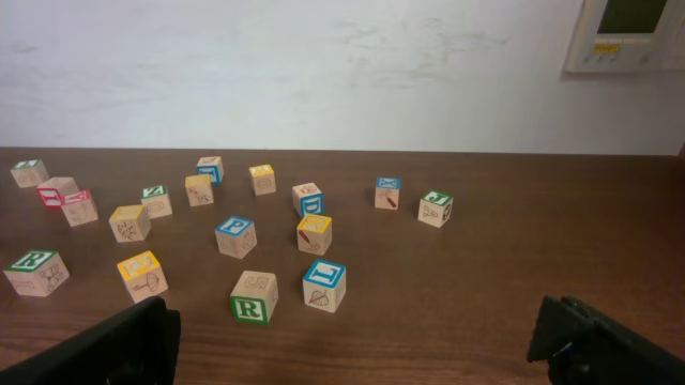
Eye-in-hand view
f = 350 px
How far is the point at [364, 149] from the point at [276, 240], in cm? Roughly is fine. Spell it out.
twenty-nine centimetres
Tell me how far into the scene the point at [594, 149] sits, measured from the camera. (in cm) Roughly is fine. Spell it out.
sixty-one centimetres
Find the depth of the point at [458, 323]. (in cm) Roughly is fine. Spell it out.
thirty centimetres
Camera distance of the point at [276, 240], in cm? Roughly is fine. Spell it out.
forty centimetres
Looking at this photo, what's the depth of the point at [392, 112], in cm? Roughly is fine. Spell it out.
fifty-nine centimetres
